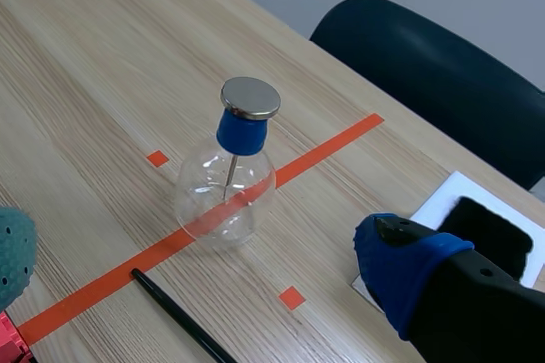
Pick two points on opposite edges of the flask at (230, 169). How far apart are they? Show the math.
Physical size ≈ 16.0 cm
Edge pixels: (206, 244), (260, 80)
Size in pixels = √((260 − 206)² + (244 − 80)²) = 173 px
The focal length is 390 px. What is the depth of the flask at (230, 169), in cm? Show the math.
Distance from the camera = focal length × physical size ÷ size in pixels = 390 × 16.0 ÷ 173 = 36.1 cm
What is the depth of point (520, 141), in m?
0.564
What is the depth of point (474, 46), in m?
0.619
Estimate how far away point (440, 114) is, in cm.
62.2
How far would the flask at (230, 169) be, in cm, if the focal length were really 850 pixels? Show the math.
Distance from the camera = focal length × physical size ÷ size in pixels = 850 × 16.0 ÷ 173 = 78.6 cm
